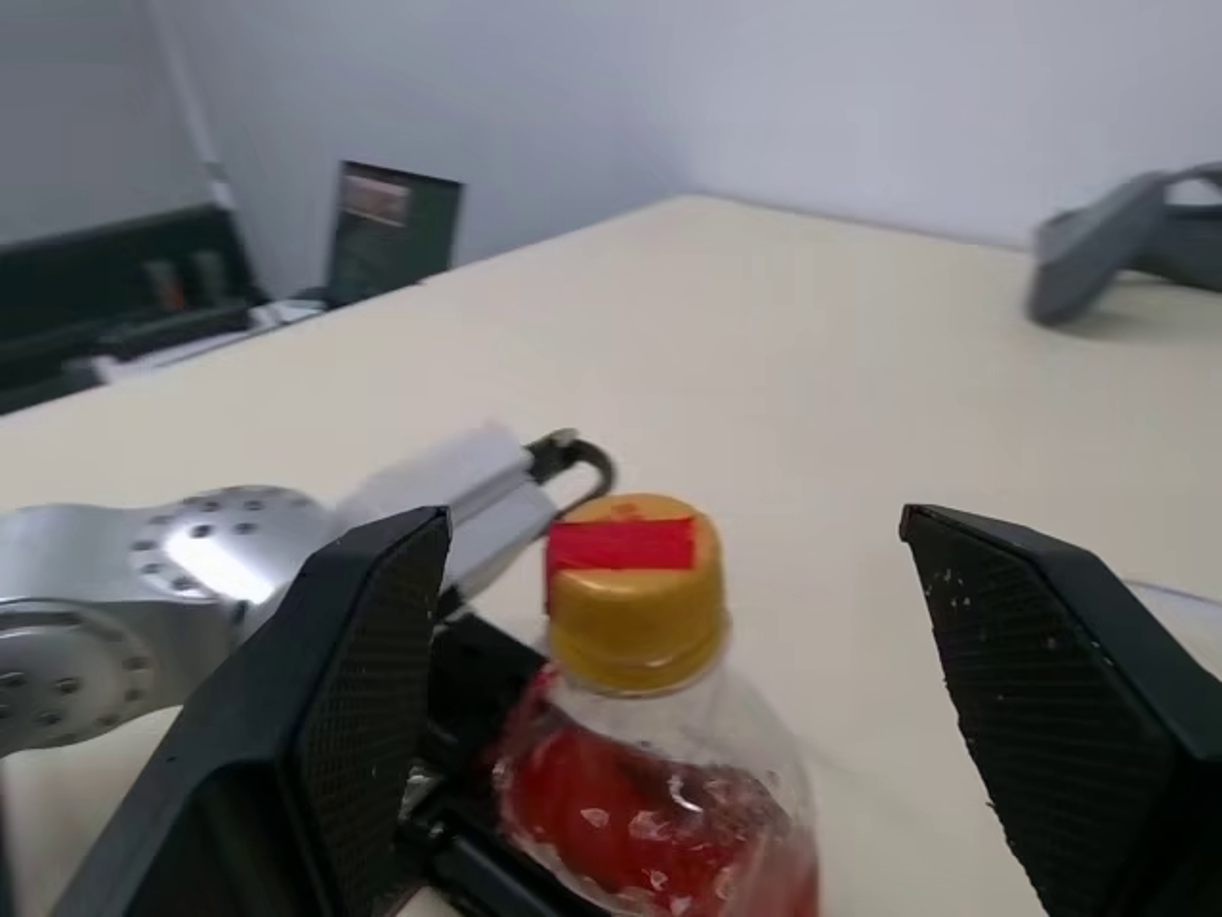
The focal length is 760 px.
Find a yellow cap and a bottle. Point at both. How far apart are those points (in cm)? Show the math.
Yellow cap: at (631, 629), depth ~ 11.1 cm
Bottle: at (634, 682), depth ~ 11.7 cm
Offset in the image plane ~ 1.0 cm
Depth offset = 11.7 - 11.1 = 0.6 cm
Total distance = sqrt(offset in the image plane**2 + depth offset**2) = sqrt(1.0**2 + 0.6**2) = 1.2 cm
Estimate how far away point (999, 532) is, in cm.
8.4
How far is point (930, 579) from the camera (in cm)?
9.7
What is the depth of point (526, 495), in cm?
17.8
